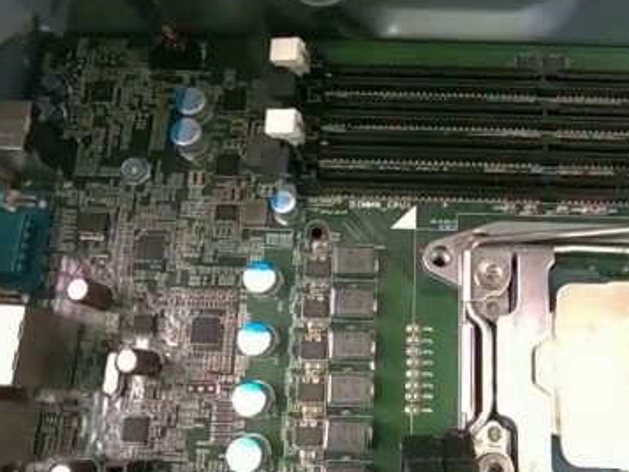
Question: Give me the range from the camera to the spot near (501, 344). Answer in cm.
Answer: 16.5 centimetres

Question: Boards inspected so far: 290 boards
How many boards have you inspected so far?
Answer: 290 boards

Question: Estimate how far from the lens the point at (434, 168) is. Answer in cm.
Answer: 18.2 centimetres

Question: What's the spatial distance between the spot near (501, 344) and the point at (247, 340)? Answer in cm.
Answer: 6.0 centimetres

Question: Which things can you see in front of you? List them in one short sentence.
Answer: I can see a green motherboard with memory slots, a CPU in a metal socket frame, round capacitors, square grey components, small black chips and ports along the left edge.

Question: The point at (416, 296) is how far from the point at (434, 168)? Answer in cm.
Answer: 3.4 centimetres

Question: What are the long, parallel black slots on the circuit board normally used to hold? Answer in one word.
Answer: Memory

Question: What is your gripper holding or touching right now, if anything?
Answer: Nothing that can be seen

